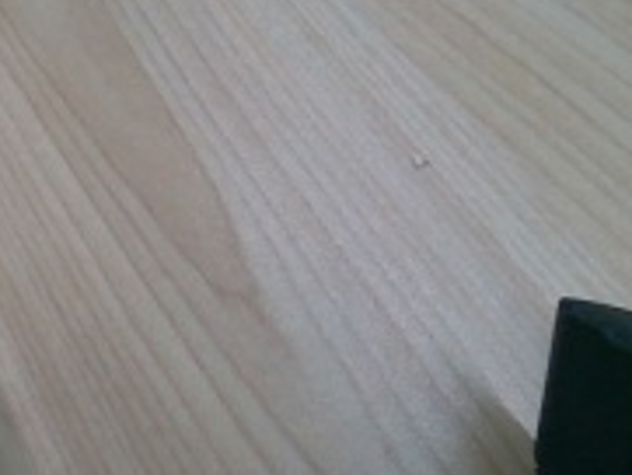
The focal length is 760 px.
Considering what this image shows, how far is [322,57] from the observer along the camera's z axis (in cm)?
14.2

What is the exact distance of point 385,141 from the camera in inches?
5.24

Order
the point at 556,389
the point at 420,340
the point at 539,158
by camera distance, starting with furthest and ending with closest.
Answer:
the point at 539,158 → the point at 420,340 → the point at 556,389

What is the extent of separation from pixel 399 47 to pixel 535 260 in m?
0.048

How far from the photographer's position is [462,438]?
0.349 ft

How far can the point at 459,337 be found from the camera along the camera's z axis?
115 mm

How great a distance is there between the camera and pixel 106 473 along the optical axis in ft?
0.311

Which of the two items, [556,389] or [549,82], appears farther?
[549,82]

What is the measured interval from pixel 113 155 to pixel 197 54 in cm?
2.7

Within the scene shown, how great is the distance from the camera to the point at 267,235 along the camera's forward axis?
0.390 feet

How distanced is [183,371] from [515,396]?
46mm

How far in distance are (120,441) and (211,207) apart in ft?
0.132

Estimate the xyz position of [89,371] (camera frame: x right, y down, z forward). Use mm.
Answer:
(-32, 19, 102)

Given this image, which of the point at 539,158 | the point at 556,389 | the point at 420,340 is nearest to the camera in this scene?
the point at 556,389

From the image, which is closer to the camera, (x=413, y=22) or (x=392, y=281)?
(x=392, y=281)

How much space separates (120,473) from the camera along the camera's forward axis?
0.095 metres

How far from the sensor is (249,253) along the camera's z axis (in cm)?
11.7

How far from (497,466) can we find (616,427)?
0.090 ft

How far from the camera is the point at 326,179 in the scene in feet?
0.415

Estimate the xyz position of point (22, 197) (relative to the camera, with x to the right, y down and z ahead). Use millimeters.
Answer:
(-47, -7, 116)

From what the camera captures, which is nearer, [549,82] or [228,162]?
[228,162]

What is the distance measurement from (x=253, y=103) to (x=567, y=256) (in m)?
0.056

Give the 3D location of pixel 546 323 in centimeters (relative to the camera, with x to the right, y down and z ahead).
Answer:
(3.3, 1.3, 11.8)
